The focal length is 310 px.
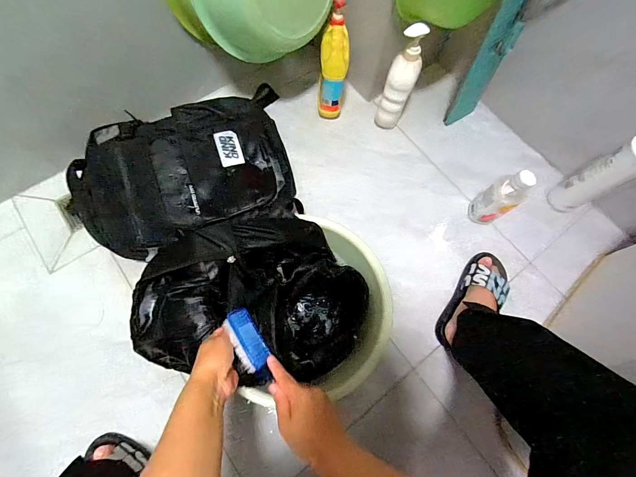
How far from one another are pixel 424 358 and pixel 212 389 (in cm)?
49.5

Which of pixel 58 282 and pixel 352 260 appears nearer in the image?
pixel 352 260

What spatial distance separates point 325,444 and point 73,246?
767 millimetres

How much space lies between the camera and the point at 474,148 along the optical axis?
0.933 m

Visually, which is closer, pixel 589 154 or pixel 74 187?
pixel 74 187

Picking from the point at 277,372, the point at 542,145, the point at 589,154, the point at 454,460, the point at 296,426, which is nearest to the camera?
the point at 296,426

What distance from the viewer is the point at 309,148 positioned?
2.908 ft

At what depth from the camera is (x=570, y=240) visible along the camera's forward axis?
817 mm

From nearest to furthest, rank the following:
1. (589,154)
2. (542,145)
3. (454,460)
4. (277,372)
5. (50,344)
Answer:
1. (277,372)
2. (454,460)
3. (50,344)
4. (589,154)
5. (542,145)

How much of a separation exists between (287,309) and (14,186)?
0.752 m

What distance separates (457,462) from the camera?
2.020 ft

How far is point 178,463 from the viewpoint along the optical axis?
0.302 meters

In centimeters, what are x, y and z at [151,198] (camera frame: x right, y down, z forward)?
(-38.8, -9.2, 71.1)

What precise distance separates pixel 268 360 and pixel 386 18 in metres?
0.803

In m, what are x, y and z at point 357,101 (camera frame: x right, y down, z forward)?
(0.120, -0.414, 0.930)

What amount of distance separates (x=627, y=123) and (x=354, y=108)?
2.173ft

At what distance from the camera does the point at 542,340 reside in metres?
0.427

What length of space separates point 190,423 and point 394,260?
1.882ft

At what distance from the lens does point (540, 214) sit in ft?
2.821

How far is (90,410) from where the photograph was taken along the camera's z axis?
0.648 meters

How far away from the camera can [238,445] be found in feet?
2.061

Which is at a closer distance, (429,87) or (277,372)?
(277,372)

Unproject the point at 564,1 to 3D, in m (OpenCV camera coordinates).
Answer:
(0.566, -0.544, 0.704)
